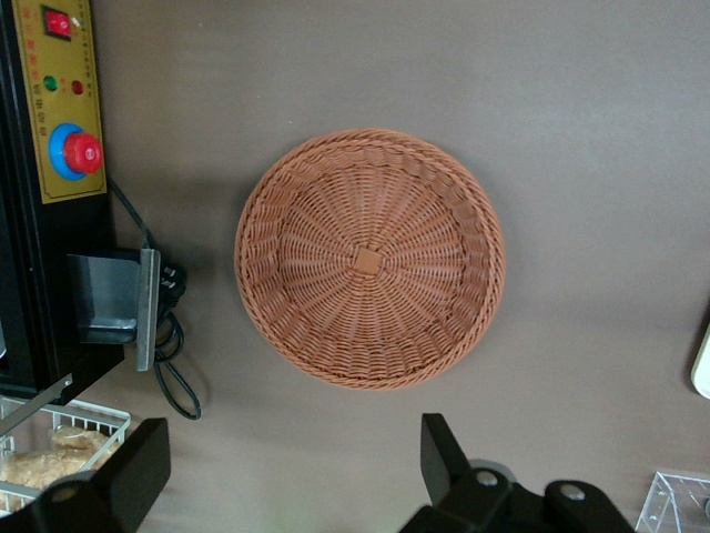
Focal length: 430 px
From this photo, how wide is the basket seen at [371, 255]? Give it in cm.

28.6

